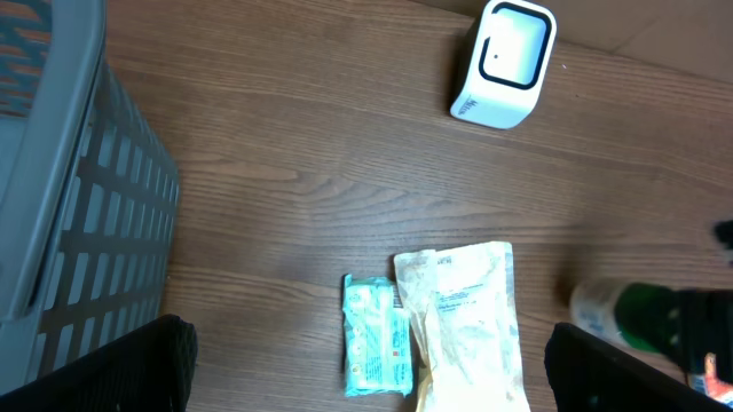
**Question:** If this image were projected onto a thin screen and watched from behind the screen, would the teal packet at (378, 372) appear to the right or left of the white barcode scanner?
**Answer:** Right.

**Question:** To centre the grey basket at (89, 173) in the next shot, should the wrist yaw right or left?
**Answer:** Left.

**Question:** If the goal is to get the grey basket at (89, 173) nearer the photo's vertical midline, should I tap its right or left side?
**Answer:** Left.

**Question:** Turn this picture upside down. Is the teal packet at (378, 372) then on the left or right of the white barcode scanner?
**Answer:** Right.

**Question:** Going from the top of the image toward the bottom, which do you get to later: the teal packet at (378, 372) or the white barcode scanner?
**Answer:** The teal packet.

